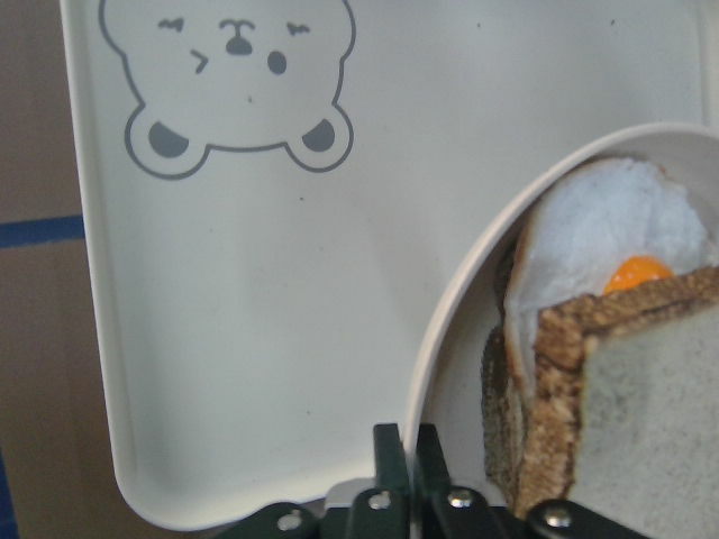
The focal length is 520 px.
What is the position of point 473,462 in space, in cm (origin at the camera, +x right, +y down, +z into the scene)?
(3.9, 6.6, 18.1)

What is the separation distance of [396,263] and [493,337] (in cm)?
8.2

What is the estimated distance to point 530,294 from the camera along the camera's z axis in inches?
6.28

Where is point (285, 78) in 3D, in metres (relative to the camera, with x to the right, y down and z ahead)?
(-0.033, -0.084, 0.225)

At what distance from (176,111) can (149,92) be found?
0.01 m

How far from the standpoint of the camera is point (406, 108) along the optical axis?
9.51 inches

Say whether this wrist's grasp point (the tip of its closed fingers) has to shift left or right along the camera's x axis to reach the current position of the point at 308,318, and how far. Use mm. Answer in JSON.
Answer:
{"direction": "left", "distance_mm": 37}

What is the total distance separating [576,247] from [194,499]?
0.601 ft

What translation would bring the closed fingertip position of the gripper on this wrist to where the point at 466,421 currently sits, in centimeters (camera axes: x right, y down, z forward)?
(2.3, -0.7, 1.6)

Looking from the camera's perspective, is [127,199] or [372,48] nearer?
[127,199]

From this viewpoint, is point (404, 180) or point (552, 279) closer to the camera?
point (552, 279)

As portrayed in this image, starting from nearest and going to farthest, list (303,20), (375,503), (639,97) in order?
(375,503)
(303,20)
(639,97)

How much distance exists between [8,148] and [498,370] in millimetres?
199

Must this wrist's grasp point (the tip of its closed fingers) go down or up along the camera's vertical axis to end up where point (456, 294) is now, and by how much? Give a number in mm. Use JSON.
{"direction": "up", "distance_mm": 50}

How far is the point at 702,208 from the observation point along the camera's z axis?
20.3 centimetres

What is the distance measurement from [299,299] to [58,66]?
0.13 metres

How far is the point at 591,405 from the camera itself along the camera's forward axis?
15.2 centimetres

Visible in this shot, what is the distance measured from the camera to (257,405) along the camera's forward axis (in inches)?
8.99

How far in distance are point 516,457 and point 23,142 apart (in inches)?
8.39

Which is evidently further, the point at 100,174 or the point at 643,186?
the point at 100,174

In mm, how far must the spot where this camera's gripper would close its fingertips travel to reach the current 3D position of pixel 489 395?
37

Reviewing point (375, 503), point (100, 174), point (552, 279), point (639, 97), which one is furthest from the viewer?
point (639, 97)

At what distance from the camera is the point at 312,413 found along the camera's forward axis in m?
0.24

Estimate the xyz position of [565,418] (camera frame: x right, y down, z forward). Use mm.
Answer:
(60, 43, 153)

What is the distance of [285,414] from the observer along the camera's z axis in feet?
0.76

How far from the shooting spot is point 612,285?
0.16 meters

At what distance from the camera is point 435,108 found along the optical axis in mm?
246
